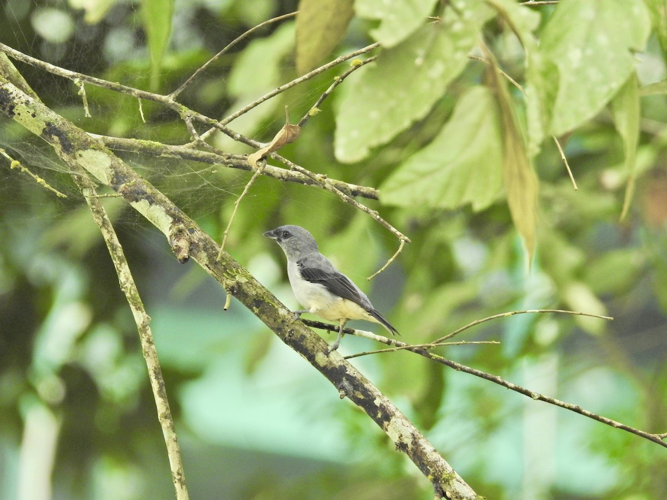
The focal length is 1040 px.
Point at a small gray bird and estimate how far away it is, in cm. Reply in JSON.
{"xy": [323, 283], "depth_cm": 74.8}
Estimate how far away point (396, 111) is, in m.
0.481
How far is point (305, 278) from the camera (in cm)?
75.6
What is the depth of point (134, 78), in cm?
68.0
